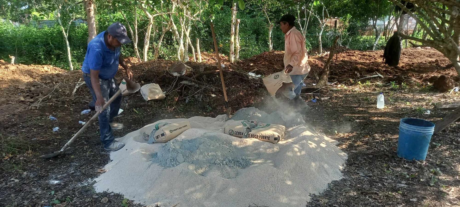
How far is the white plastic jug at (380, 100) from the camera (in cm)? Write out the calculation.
Endpoints: (381, 92), (380, 108)
Physical size ≈ 29.5 cm
Apparent size = √((381 − 380)² + (108 − 92)²) = 16 px
Focal length ≈ 260 px
Depth = focal length × physical size / apparent size = 260 × 29.5 / 16 = 479.4 cm
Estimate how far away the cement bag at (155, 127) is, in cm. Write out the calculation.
Endpoints: (144, 139), (167, 122)
Physical size ≈ 38.2 cm
Apparent size = √((167 − 144)² + (139 − 122)²) = 29 px
Depth = focal length × physical size / apparent size = 260 × 38.2 / 29 = 342.5 cm
